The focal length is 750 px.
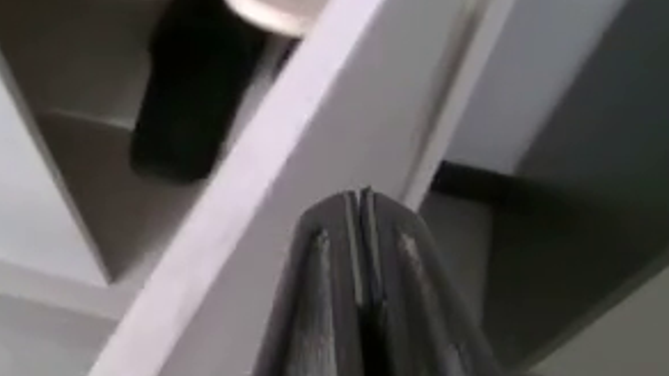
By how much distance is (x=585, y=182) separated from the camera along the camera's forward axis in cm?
74.2

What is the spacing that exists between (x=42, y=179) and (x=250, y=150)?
0.526m

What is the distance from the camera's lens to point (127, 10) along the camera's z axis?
2.421 feet

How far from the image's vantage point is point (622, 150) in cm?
67.2

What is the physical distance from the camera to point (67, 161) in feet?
3.024

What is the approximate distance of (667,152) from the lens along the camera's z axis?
0.583m

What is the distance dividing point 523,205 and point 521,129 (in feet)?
0.325

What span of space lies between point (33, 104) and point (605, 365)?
62.8 cm

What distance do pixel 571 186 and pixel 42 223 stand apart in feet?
1.746

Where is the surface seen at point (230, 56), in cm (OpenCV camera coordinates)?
(-9.7, -12.0, 70.2)

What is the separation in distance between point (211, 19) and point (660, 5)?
39.2 cm

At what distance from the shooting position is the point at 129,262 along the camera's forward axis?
0.881 m

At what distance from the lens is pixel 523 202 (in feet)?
3.159

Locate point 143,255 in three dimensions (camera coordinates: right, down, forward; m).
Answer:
(-0.230, 0.081, 0.886)

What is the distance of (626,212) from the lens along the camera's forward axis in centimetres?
62.4

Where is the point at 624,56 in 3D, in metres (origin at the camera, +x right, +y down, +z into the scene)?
(0.269, -0.121, 0.726)

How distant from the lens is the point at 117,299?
38.62 inches
